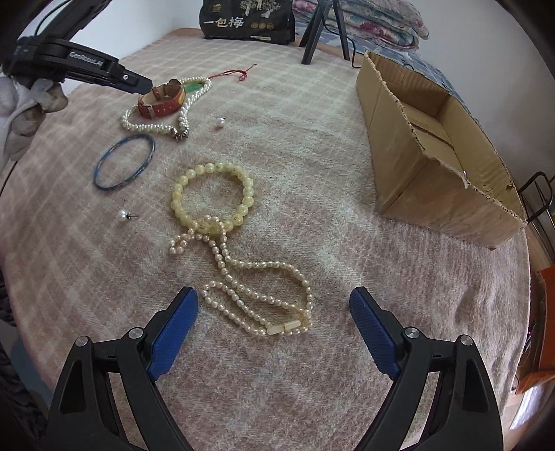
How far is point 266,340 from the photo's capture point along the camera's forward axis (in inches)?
4.18

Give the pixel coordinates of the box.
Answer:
(434, 153)

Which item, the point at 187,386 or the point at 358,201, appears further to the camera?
the point at 358,201

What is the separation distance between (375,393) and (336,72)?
406 mm

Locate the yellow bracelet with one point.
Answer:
(212,194)

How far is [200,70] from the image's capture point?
244 millimetres

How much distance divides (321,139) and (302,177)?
0.171ft

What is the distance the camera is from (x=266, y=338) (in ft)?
0.350

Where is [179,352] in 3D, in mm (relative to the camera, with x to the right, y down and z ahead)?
(-53, 69, 98)

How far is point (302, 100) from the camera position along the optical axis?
0.209 metres

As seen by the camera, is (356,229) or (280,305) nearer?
(280,305)

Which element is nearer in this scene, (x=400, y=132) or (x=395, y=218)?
(x=400, y=132)

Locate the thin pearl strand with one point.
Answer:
(257, 291)

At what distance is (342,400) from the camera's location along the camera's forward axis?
9.1 cm

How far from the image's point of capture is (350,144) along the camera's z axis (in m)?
0.179

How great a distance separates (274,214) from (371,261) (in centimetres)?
7.2

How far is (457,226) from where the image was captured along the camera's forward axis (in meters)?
0.123

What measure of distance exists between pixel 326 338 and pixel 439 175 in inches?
4.51

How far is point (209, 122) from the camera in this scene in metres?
0.180

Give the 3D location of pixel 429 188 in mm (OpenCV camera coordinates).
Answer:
(97, -26, 105)
